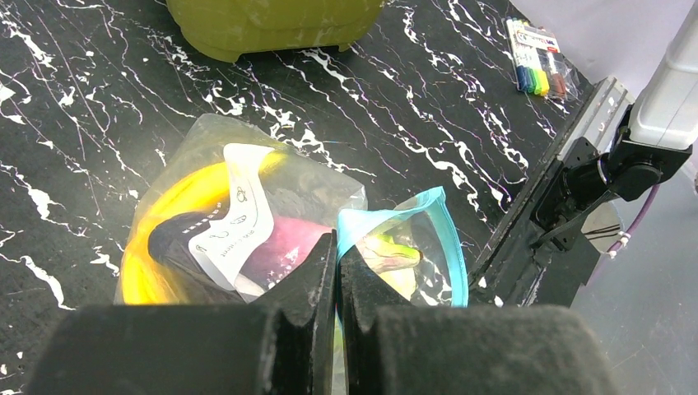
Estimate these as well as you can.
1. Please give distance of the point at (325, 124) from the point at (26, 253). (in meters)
The distance is about 0.30 meters.
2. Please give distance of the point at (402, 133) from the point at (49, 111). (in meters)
The distance is about 0.36 meters.
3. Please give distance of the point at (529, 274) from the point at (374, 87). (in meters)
The distance is about 0.31 meters.
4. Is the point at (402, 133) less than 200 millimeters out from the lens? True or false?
false
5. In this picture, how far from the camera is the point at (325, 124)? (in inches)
About 16 inches from the camera.
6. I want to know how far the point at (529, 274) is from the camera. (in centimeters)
Roughly 44 centimeters from the viewpoint.
